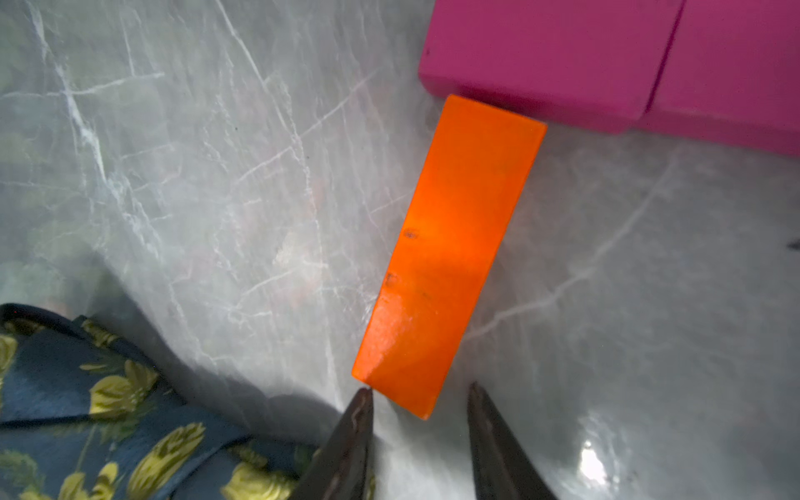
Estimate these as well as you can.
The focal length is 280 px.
[INFO] Aim at the magenta block at (x=562, y=61) image vertical direction: Up
[INFO] the orange block at (x=487, y=141) offset from gripper (L/R): Right by 21 mm
[INFO] remaining stroke from the fingertips to the magenta block at (x=562, y=61): 20 mm
[INFO] the magenta block at (x=562, y=61) offset left or right of the jaws: Right by 38 mm
[INFO] the orange block at (x=487, y=141) distance from viewpoint: 77 mm
[INFO] vertical TCP jog to the orange block at (x=487, y=141) in wrist frame: Up by 77 mm
